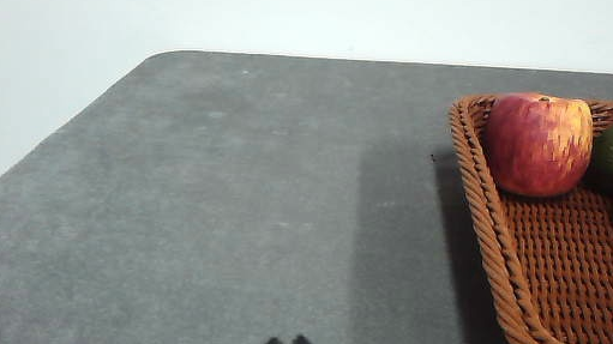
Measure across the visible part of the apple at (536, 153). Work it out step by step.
Real span ≈ 6.9 cm
Edges: (533, 196), (541, 93)
Apparent span = √((541 − 533)² + (196 − 93)²) = 103 px
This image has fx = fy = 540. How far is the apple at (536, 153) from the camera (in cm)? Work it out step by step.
Depth = focal length × real span / apparent span = 540 × 6.9 / 103 = 36.2 cm
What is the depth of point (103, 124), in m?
0.518
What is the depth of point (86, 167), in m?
0.441
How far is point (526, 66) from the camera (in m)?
0.685
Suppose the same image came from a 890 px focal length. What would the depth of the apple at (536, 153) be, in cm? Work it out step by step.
Depth = focal length × real span / apparent span = 890 × 6.9 / 103 = 59.6 cm
